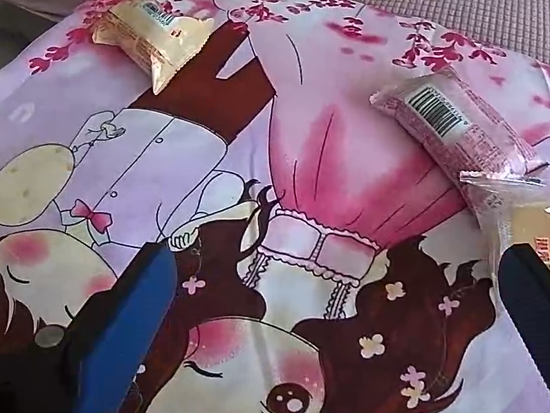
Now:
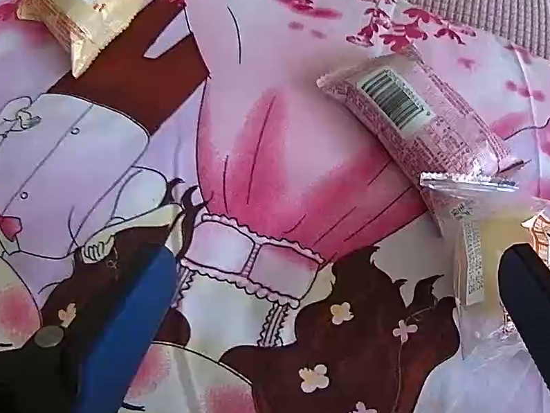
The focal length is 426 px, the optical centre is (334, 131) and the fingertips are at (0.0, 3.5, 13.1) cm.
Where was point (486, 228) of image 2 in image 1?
[516, 216]
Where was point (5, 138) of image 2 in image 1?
[92, 146]
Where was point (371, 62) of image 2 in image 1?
[415, 80]
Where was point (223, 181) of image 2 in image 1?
[292, 181]
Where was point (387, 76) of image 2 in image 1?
[429, 92]
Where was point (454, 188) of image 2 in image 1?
[488, 184]
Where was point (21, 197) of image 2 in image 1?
[110, 196]
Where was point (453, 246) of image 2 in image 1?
[489, 234]
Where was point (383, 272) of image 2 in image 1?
[429, 256]
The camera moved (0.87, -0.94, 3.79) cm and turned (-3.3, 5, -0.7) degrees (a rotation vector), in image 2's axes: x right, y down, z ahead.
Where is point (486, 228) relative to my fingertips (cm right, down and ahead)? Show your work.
Same point in image 1: (516, 216)
Lens distortion: noticeable, but triangulation still works here
With the camera's turn undone = (516, 216) rotated by (3.3, -5, 0.7) degrees = (471, 190)
Disparity in y = 190 - 228 = -38 px
Pixels from centre = 190 - 131 = 59 px
Depth = (focal length · move down - pixels from centre · move ahead) / disparity = (426 · (-0.94) - 59 · 3.79) / (-38) = (-400.44 - 223.61) / (-38) = -624.05 / (-38) = 16.4 cm
Right of the camera ≈ 6.3 cm
Down from the camera ≈ 4.0 cm
Offset = (right, down, depth) - fingertips = (6.3, 4.0, 16.4) - (0.0, 3.5, 13.1) = (6.3, 0.5, 3.3) cm
Is that point where the fingertips would close? no
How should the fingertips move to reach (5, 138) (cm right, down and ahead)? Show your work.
Same point in image 1: (92, 146)
Lens distortion: too large to triangulate
Depth by eye ≈ 17.8 cm
Right of the camera ≈ -17.6 cm
Down from the camera ≈ 0.4 cm
Offset = (right, down, depth) - fingertips = (-17.6, 0.4, 17.8) - (0.0, 3.5, 13.1) = (-17.6, -3.1, 4.7) cm
Is that point where the fingertips would close? no
